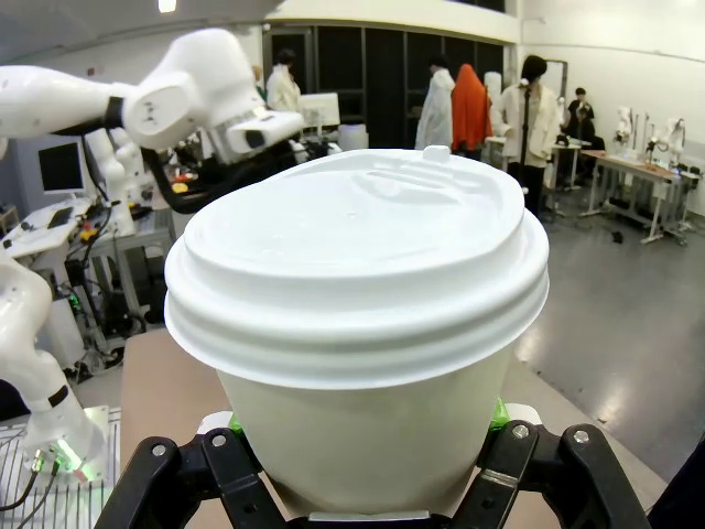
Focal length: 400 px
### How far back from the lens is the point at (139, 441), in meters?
The camera is 0.588 m from the point at (139, 441).

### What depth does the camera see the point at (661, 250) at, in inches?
It's roughly 136.2 in from the lens.

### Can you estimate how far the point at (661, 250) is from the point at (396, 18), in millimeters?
That's roughly 5302 mm.

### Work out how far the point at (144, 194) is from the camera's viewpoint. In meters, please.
2.652 m, roughly.

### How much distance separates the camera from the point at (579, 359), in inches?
It's roughly 83.4 in from the lens.

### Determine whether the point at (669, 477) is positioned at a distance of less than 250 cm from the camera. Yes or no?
yes

